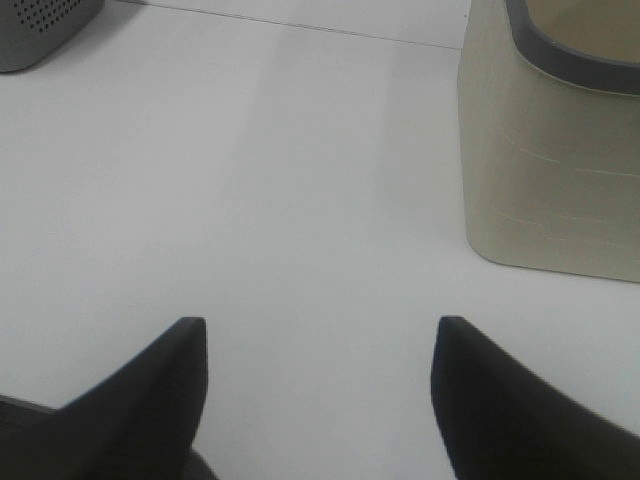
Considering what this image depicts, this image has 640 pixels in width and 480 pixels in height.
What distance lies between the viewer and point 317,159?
51.5 centimetres

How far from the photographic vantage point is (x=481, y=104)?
0.43 metres

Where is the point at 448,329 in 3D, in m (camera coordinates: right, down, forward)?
(0.028, 0.023, 0.110)

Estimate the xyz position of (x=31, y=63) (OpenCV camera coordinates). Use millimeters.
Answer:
(-342, -189, 599)

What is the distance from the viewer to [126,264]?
425 mm

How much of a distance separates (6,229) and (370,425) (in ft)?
1.16

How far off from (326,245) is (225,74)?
28.4 centimetres

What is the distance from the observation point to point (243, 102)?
573 millimetres

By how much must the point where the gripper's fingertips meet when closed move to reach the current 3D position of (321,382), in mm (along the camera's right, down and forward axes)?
(1, 84, 243)

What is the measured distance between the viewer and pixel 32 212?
45.8 centimetres

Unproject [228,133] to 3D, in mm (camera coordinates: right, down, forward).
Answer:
(-98, -96, 537)

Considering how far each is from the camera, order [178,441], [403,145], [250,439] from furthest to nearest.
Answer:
[403,145]
[250,439]
[178,441]

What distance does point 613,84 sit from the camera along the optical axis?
0.28 metres

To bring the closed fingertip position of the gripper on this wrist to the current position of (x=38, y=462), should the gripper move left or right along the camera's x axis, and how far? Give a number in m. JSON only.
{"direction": "left", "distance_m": 0.035}

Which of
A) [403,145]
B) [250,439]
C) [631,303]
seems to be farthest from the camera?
[403,145]

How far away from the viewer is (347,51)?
2.124 feet

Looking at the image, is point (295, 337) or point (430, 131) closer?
point (295, 337)

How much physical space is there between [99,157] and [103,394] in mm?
474

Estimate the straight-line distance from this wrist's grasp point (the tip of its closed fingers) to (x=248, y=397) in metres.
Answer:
0.26

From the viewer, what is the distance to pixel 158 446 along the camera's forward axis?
0.09 meters

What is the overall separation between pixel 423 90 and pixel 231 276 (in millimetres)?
333

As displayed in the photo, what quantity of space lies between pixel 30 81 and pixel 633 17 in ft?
2.19

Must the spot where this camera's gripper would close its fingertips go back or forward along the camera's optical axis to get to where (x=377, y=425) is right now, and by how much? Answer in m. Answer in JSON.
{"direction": "forward", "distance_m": 0.225}

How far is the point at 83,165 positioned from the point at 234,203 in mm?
160

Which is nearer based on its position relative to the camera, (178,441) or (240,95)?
(178,441)

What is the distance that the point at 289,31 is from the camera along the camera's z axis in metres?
0.67

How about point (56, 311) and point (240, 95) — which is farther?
point (240, 95)
